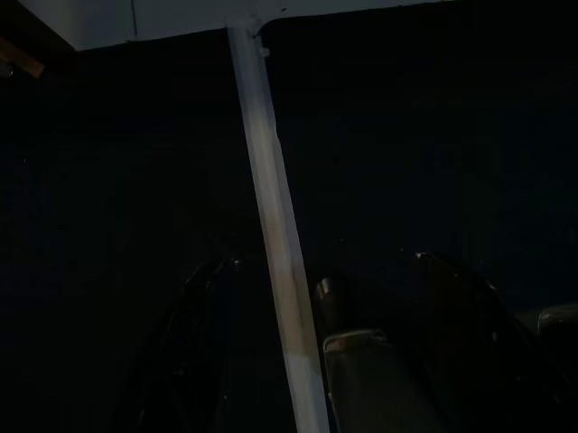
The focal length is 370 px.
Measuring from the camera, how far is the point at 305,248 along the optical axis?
65.0 centimetres

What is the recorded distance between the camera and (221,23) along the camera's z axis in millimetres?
661

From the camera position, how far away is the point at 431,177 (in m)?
0.653

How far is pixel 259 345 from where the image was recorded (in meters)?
0.648

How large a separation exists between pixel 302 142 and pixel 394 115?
0.560ft

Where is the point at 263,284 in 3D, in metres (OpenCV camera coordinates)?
(-0.053, 0.126, 0.648)

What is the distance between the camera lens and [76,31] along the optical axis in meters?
0.657

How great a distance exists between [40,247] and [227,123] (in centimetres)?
40.0

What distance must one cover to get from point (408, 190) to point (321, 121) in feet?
0.659

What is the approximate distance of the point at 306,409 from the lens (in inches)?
25.79

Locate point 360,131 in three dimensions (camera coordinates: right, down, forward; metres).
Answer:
(0.121, -0.148, 0.646)

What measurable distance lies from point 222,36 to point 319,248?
1.392 feet

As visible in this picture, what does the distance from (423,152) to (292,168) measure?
0.237m

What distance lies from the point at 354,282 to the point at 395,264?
0.261ft

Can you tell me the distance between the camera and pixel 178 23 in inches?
26.00

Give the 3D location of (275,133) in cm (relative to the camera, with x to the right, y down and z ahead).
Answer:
(-3.0, -14.6, 65.3)

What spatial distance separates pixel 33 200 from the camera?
2.101ft

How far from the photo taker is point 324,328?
63.5 centimetres
